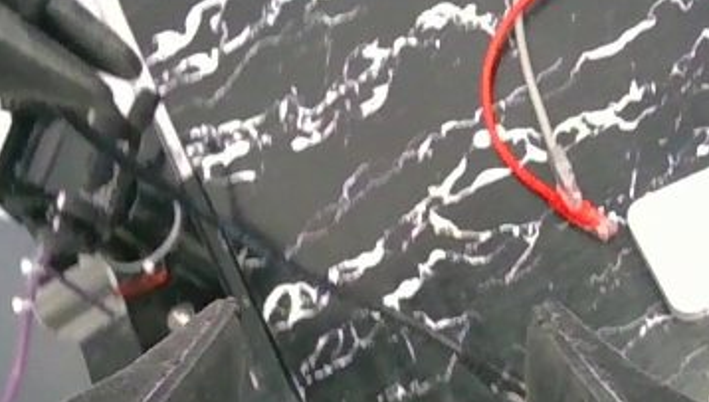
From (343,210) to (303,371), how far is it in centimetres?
10.8

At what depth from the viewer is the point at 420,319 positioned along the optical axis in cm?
52.0

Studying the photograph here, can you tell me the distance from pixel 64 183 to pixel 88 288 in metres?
0.141

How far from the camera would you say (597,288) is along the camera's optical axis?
48.7 cm

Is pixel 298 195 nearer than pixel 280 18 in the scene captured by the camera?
Yes

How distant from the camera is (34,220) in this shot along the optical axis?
49.4 cm

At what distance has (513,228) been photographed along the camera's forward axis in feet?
1.709

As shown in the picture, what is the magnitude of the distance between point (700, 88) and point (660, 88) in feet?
0.076

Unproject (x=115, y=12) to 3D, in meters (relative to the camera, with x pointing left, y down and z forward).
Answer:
(0.198, -0.157, 0.726)

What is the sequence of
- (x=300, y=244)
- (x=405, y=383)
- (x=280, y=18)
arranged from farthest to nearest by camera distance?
(x=280, y=18), (x=300, y=244), (x=405, y=383)

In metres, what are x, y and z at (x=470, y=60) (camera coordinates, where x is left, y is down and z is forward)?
(-0.079, -0.095, 0.580)

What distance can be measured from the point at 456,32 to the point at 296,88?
0.122 metres

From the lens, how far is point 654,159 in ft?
1.658

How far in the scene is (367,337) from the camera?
1.731 feet

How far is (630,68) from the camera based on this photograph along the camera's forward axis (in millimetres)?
535

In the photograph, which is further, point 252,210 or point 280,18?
point 280,18

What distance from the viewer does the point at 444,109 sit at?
0.572 m

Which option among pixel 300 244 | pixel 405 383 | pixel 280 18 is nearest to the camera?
pixel 405 383

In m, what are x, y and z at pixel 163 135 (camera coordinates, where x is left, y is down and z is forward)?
(0.143, -0.049, 0.654)

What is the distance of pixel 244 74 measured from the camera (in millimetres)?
649

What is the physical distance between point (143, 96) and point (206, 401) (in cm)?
52.8

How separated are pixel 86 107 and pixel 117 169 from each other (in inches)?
10.44

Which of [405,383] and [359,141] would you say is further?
[359,141]
